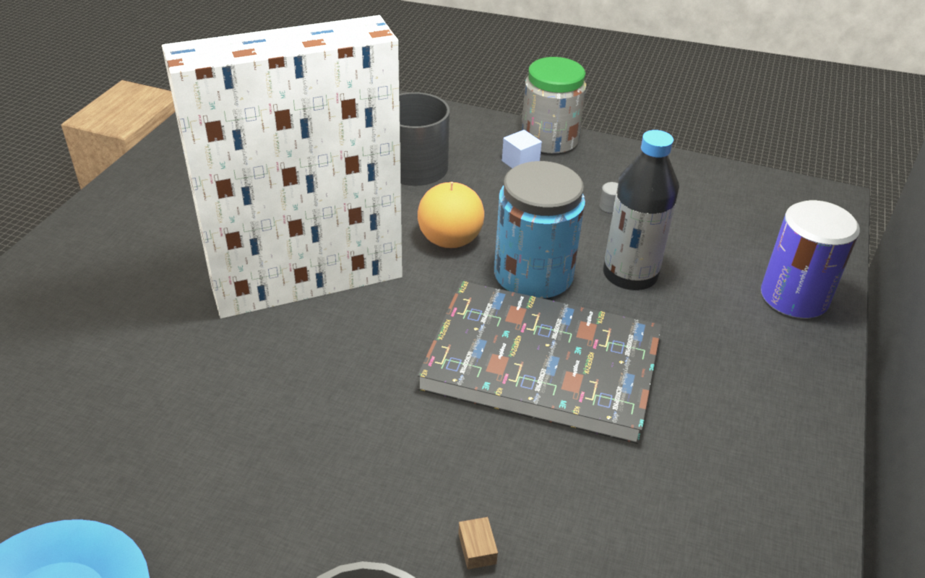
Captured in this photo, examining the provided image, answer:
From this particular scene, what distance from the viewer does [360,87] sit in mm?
824

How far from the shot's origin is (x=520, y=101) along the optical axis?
3179mm

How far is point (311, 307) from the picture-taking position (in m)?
0.954

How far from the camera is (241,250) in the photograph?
2.922ft

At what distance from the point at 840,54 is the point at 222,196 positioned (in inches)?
127.32

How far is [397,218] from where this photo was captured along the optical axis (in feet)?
3.082

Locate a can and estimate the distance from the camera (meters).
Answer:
(809, 259), 0.910 meters

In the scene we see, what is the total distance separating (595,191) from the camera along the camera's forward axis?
1.135 metres

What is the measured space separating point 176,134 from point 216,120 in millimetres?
451

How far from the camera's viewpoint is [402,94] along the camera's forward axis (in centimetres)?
113.5

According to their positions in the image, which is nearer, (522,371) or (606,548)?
(606,548)

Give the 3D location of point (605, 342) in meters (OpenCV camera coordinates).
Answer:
(0.145, 0.054, 0.899)

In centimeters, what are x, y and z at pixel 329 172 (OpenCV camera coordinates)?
(-13.0, -11.4, 87.1)

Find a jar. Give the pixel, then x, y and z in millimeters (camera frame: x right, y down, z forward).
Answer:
[554,103], at (118, -238, 1140)

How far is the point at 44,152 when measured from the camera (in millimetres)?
2839

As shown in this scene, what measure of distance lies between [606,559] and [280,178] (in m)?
0.459

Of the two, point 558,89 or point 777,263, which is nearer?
point 777,263

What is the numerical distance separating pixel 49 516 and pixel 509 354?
436 millimetres
